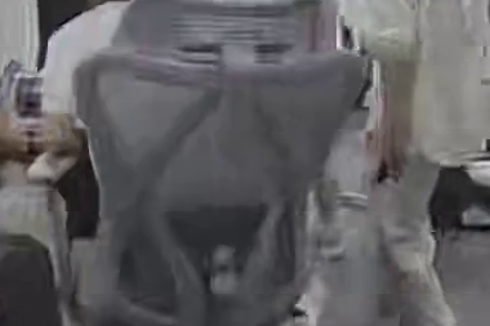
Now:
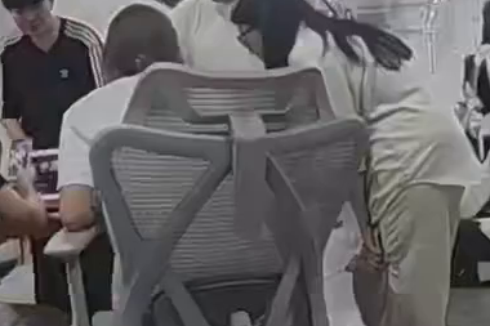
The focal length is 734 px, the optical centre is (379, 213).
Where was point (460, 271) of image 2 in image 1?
[445, 214]
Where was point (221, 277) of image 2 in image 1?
[203, 210]
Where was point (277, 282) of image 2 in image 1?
[261, 218]
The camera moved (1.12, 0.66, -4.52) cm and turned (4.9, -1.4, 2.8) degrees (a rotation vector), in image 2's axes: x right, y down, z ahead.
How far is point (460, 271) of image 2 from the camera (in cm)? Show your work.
In image 1: (445, 214)
Lens distortion: small
Without the rotation = (445, 214) rotated by (-4.9, 1.4, -2.8) degrees = (465, 273)
Shift in x = 465 - 460 = 5 px, too small to triangulate
Depth by eye: about 390.5 cm
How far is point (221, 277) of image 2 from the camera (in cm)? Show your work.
In image 1: (203, 210)
Lens distortion: small
Without the rotation = (203, 210) rotated by (-4.9, 1.4, -2.8) degrees = (223, 281)
Shift in y = 281 - 277 = 4 px, too small to triangulate
Depth by eye: about 125.5 cm
